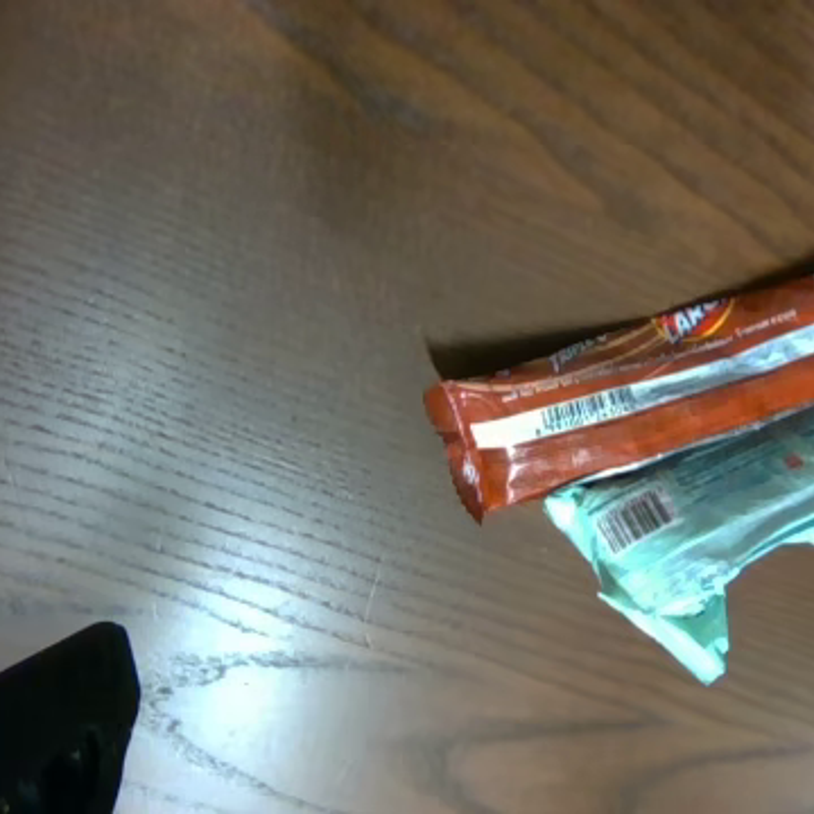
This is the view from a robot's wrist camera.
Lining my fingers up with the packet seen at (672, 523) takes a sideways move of 64 millimetres right.
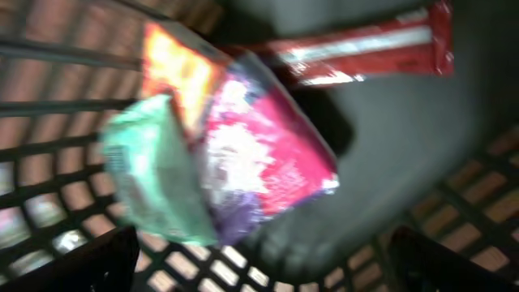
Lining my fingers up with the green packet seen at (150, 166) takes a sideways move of 74 millimetres left.
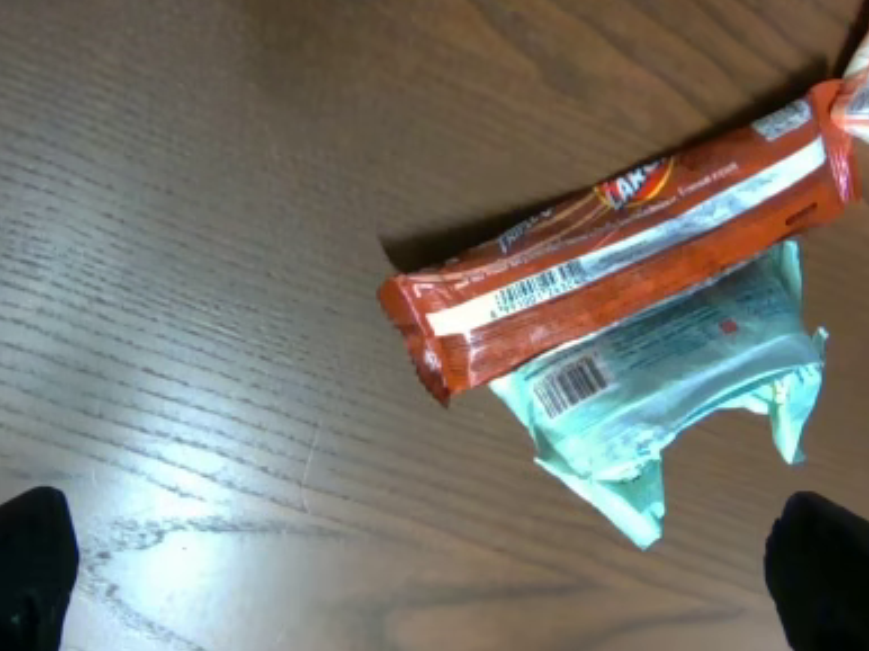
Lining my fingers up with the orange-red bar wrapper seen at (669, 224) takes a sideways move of 85 millimetres right.
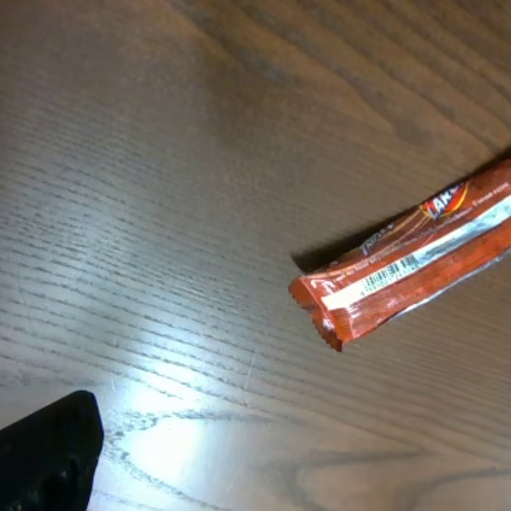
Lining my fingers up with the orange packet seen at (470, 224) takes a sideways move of 82 millimetres right.
